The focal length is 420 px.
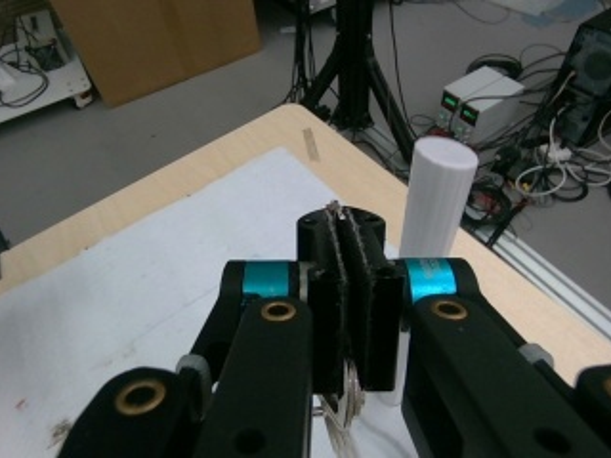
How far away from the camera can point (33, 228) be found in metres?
1.372

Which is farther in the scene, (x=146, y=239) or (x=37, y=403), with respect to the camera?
(x=146, y=239)

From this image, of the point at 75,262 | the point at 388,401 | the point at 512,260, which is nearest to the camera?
the point at 388,401

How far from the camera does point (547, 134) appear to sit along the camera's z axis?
1.379m

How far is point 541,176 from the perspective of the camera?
1.299 metres

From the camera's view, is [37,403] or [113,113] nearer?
[37,403]

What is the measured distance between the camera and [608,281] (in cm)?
109.6

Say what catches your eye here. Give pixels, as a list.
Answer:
- thin silver chain (346, 392)

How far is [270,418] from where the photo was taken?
49 mm

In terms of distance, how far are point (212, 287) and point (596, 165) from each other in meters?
1.369

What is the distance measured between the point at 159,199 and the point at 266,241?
173 millimetres

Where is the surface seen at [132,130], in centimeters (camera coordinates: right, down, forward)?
(-69.9, -39.7, 165.1)

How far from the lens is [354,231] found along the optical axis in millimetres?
103

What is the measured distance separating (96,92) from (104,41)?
0.334m

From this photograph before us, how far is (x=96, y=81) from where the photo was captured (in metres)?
1.641

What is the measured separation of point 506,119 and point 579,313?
0.696 metres

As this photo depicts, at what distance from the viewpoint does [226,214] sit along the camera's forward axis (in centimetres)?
47.6

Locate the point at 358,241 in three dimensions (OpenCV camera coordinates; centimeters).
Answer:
(1.2, 0.3, 9.5)
